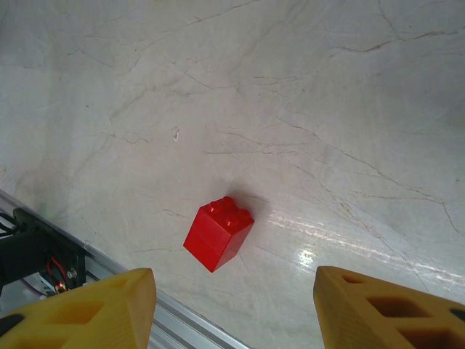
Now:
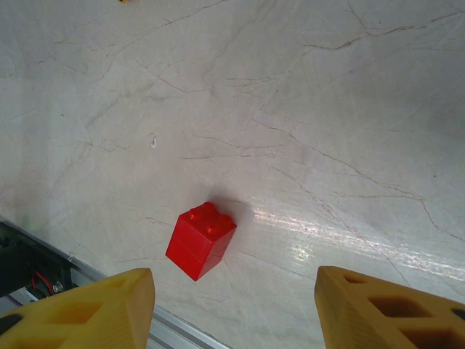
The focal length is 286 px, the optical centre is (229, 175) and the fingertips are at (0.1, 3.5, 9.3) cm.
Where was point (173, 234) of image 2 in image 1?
[192, 225]
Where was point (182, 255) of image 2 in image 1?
[200, 246]
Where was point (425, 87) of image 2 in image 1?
[453, 92]
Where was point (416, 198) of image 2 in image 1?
[438, 201]
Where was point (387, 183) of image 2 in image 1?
[409, 185]
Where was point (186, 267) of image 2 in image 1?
[203, 258]
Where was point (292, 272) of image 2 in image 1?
[307, 269]
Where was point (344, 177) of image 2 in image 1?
[365, 177]
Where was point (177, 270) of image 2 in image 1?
[193, 261]
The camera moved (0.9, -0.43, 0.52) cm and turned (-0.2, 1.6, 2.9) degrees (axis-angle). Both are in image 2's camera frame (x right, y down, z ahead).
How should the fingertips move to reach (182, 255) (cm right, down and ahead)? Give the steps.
In image 1: (200, 246)
Lens distortion: small
Corrected for the turn = (200, 246) rotated by (0.2, -1.6, -2.9) degrees = (196, 247)
Disparity in x = 196 − 182 = 14 px
Pixels from centre = 196 − 229 = -33 px
Depth = (focal length × move right − pixels from centre × move ahead) / disparity = (286 × 0.9 − (-33) × 0.52) / 14 = (257.4 − (-17.16)) / 14 = 274.56 / 14 = 19.6 cm
Right of the camera = (x − centre x) × depth / focal length = (182 − 229) × 19.6 / 286 = -3.2 cm
Down from the camera = (y − centre y) × depth / focal length = (255 − 175) × 19.6 / 286 = 5.5 cm
From the fingertips = (right, down, depth) − fingertips = (-3.2, 5.5, 19.6) − (0.1, 3.5, 9.3) = (-3.3, 2.0, 10.3) cm
If I closed now, would that point be between the fingertips? no
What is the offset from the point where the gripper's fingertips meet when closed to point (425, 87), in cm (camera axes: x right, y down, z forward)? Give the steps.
In image 1: (453, 92)
Lens distortion: small
Corrected for the turn = (453, 92) rotated by (0.2, -1.6, -2.9) degrees = (436, 82)
Disparity in x = 436 − 425 = 11 px
Pixels from centre = 436 − 229 = 207 px
Depth = (focal length × move right − pixels from centre × move ahead) / disparity = (286 × 0.9 − 207 × 0.52) / 11 = (257.4 − 107.64) / 11 = 149.76 / 11 = 13.6 cm
Right of the camera ≈ 9.5 cm
Down from the camera ≈ -4.2 cm
From the fingertips = (right, down, depth) − fingertips = (9.5, -4.2, 13.6) − (0.1, 3.5, 9.3) = (9.4, -7.7, 4.3) cm
If I closed now, would that point be between the fingertips? no
